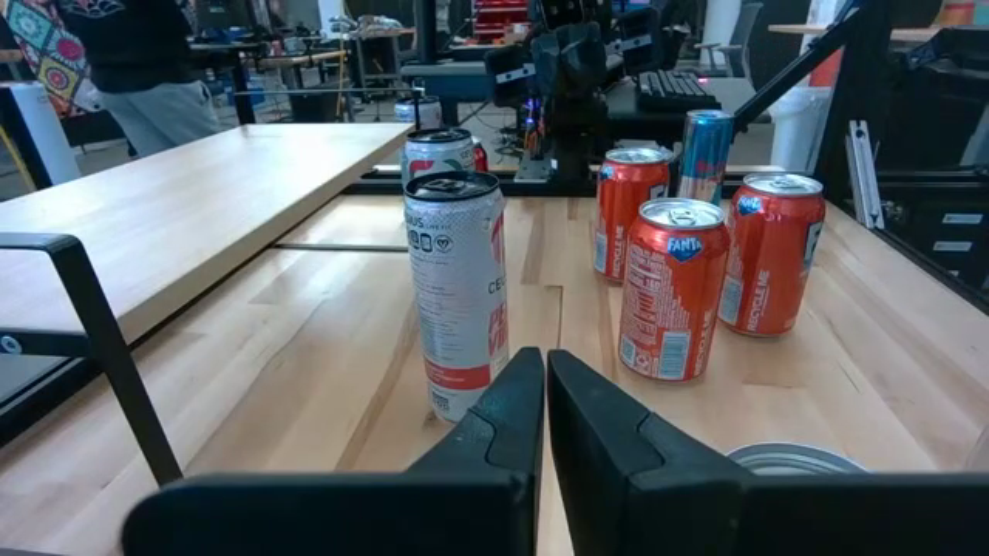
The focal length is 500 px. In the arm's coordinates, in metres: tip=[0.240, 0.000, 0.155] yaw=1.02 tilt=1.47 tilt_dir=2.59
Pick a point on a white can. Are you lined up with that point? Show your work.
White can: pixel (453, 294)
Where the gripper would land if lowered vertically: below the image
Offset right in the image: about -0.037 m
Offset up in the image: about 0.163 m
Image right, in the arm's axes = (cos(yaw), sin(yaw)) = (cos(1.02), sin(1.02)) = (0.523, 0.852)
Image up, in the arm's axes = (-sin(yaw), cos(yaw)) = (-0.852, 0.523)
Move = offset right * image right + offset up * image up = -0.037 * (0.523, 0.852) + 0.163 * (-0.852, 0.523) = (-0.158, 0.054) m
Target = tip + move = (0.240, 0.000) + (-0.158, 0.054) = (0.082, 0.054) m
Length of the move = sqrt((-0.158)^2 + 0.054^2) = 0.167 m
Lined up (within 0.02 m)? 0.167 >= 0.02, so no
